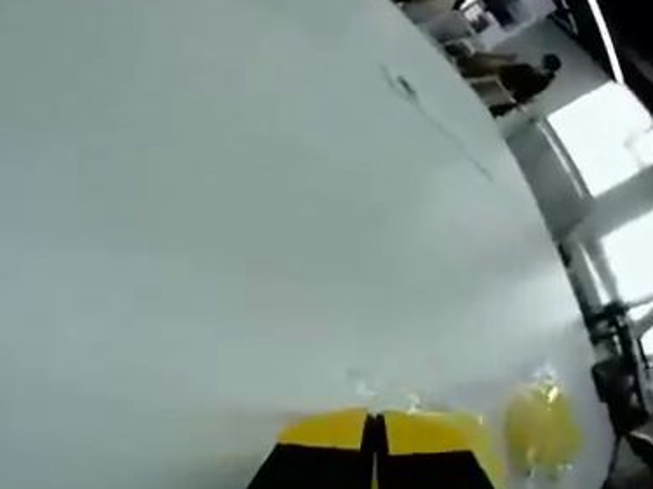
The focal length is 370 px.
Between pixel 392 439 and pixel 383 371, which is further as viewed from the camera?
pixel 383 371

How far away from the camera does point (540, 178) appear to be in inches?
41.82

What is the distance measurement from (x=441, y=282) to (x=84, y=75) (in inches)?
10.66

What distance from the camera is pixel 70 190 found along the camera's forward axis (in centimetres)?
11.0

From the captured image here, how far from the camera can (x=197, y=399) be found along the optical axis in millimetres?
113

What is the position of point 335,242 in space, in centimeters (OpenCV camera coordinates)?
(0.5, -0.1, 20.5)

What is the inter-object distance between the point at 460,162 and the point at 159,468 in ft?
1.63

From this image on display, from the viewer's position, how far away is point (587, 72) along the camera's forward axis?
421.1 centimetres

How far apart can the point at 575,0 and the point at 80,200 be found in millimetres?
6233

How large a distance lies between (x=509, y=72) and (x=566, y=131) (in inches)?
108.01

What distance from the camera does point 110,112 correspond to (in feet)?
0.44

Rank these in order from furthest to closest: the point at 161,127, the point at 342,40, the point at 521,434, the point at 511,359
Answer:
1. the point at 342,40
2. the point at 511,359
3. the point at 521,434
4. the point at 161,127

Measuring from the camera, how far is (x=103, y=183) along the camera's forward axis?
4.80 inches

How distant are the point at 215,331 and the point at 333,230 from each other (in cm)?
9.9

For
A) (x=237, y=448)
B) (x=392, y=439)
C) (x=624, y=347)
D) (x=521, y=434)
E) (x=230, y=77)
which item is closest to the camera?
(x=392, y=439)

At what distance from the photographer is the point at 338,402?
15.4 centimetres

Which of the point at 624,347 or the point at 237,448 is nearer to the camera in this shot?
the point at 237,448

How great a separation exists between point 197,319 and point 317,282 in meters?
0.07

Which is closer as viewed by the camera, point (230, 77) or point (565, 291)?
point (230, 77)

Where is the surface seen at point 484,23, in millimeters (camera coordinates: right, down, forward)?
(1527, -2252, 2985)

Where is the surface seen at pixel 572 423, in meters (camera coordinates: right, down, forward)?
(0.208, 0.161, 0.242)

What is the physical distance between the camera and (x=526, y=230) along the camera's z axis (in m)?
0.63

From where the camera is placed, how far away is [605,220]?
379.2cm
